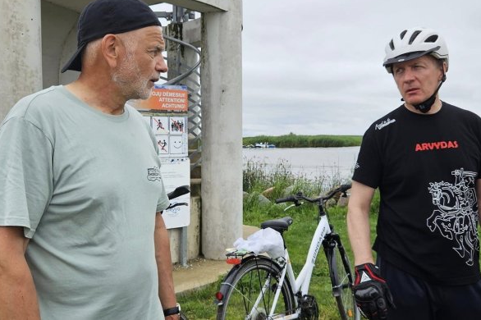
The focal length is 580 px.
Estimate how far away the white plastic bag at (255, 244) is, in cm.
429.7
